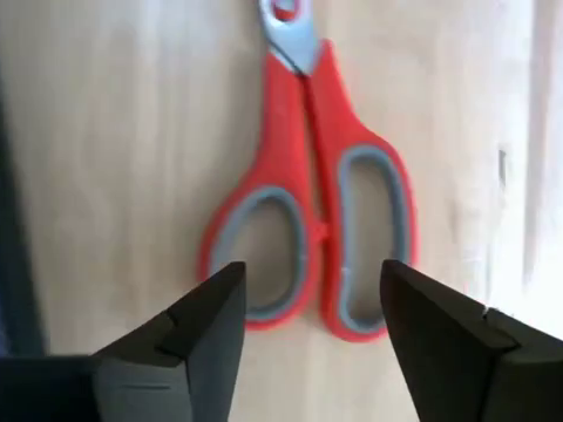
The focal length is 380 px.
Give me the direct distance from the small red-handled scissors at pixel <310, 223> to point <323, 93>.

44 mm

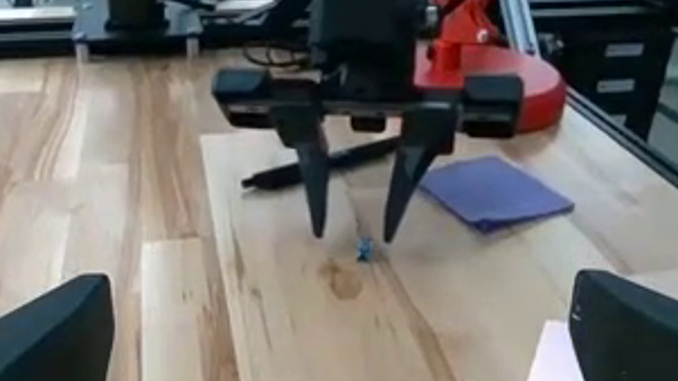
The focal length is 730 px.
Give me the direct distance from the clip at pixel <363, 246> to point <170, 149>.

186 mm

